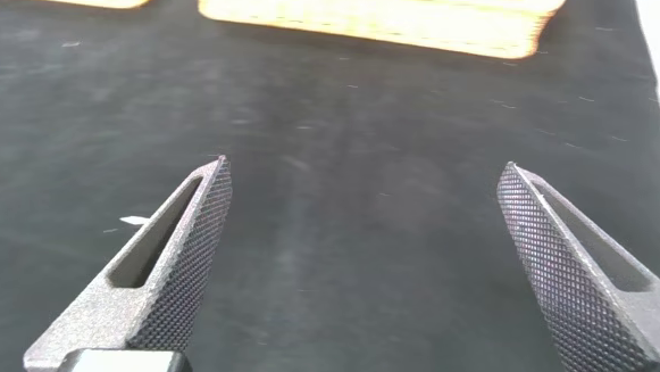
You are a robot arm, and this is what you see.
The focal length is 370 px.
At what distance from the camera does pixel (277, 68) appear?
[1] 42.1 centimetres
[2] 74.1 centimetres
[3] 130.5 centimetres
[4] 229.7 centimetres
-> 1
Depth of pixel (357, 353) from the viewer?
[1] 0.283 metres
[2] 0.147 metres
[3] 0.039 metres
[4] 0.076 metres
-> 1
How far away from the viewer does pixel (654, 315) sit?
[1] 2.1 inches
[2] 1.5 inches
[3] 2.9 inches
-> 3
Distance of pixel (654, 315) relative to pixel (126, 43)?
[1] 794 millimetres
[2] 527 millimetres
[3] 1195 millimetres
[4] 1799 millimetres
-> 2
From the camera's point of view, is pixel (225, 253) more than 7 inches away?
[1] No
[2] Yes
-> 2
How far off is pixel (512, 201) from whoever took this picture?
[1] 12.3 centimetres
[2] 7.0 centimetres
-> 1
